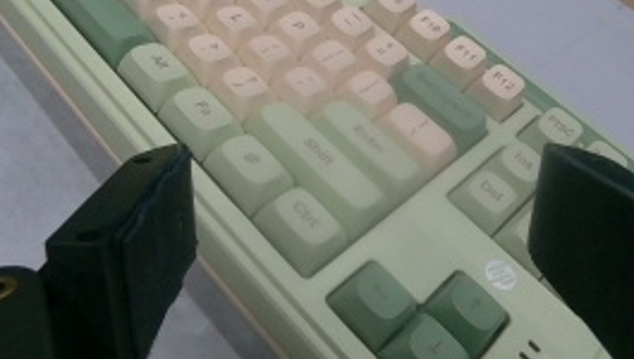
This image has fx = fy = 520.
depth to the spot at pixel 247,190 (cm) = 15
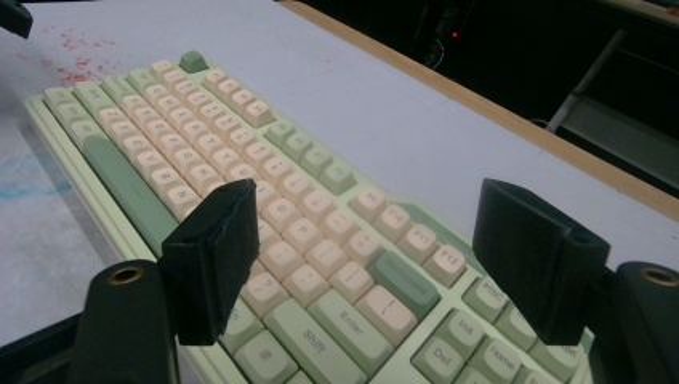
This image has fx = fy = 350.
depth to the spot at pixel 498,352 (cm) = 16
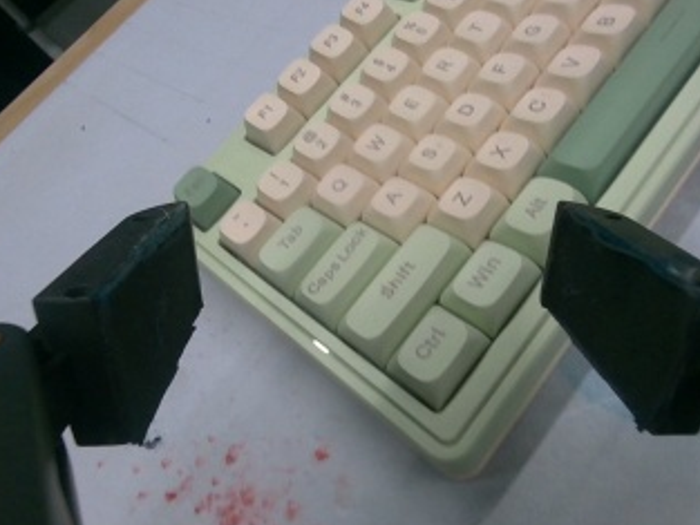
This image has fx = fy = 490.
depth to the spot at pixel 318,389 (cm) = 16
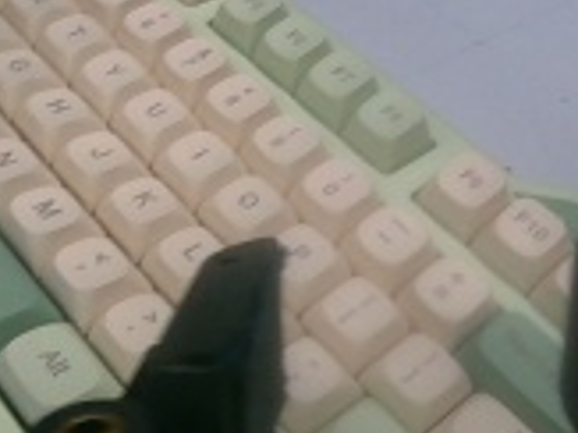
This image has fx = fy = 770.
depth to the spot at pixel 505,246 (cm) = 18
